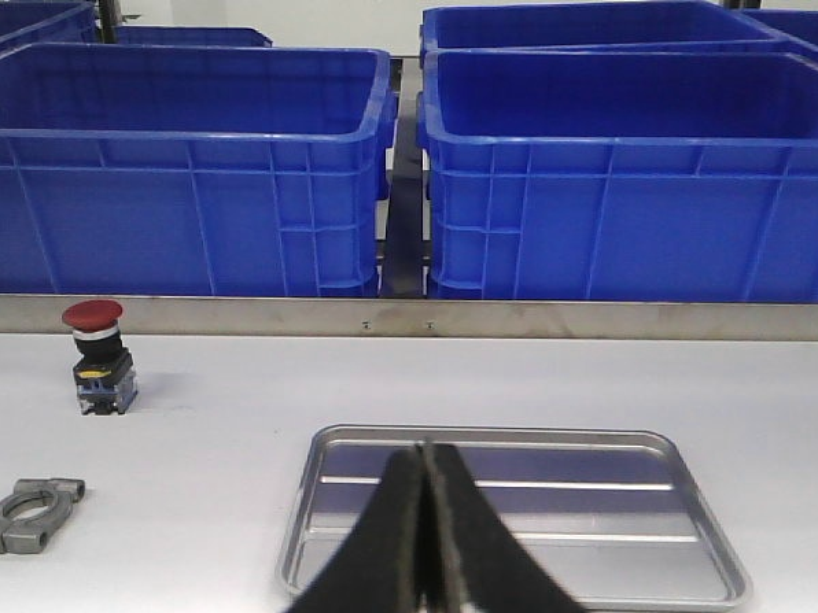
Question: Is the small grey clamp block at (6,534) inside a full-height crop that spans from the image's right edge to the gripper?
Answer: no

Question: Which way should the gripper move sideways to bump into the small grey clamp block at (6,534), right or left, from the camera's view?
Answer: left

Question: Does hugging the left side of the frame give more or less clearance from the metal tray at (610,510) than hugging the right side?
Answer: more

